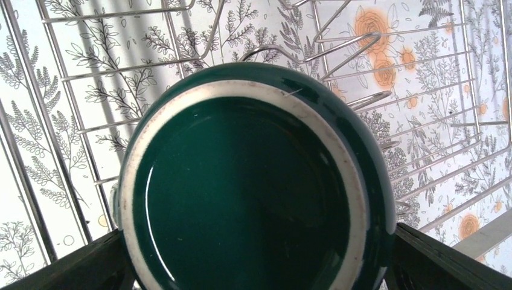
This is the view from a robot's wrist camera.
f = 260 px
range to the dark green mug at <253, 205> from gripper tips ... 2.2 cm
